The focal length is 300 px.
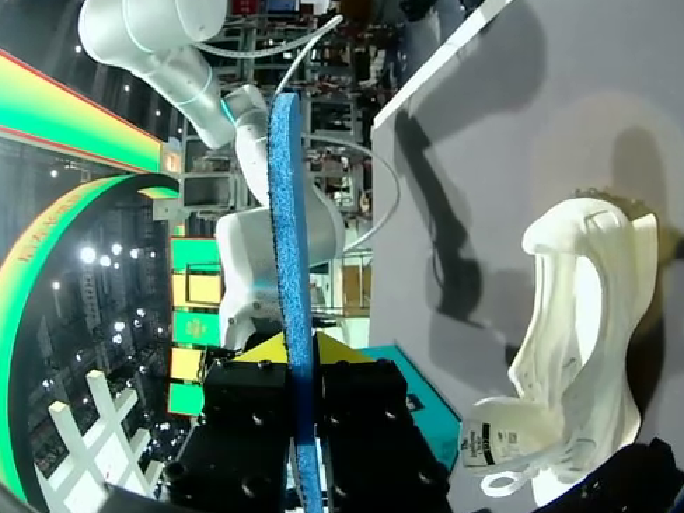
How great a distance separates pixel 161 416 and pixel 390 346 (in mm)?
7864

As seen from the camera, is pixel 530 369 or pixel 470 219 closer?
pixel 530 369

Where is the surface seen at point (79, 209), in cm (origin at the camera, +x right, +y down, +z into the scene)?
(-416.7, -62.1, 330.8)

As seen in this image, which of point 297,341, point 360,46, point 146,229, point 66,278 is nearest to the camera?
point 297,341

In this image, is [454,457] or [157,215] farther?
[157,215]

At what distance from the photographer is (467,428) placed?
0.547ft

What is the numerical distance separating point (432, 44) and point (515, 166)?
2.028m

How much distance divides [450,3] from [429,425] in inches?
84.15

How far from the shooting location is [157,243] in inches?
239.71

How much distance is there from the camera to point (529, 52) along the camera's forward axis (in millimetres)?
237

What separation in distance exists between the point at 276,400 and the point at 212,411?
0.067 feet

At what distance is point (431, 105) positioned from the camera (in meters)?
0.512

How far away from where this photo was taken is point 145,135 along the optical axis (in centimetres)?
477.2

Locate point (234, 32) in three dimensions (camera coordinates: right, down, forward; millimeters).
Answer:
(-903, -1921, 1906)

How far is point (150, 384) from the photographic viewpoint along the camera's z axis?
18.615ft

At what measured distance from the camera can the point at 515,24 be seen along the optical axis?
239 millimetres

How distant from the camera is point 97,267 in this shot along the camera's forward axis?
427.3cm

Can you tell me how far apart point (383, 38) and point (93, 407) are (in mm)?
7323

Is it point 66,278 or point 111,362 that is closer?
point 66,278

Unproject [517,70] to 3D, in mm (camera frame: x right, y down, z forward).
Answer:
(225, -219, 265)

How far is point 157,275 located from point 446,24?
727.5 cm

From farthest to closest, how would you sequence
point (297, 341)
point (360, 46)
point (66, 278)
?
point (66, 278) > point (360, 46) > point (297, 341)

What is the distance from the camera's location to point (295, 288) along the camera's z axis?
0.082 m
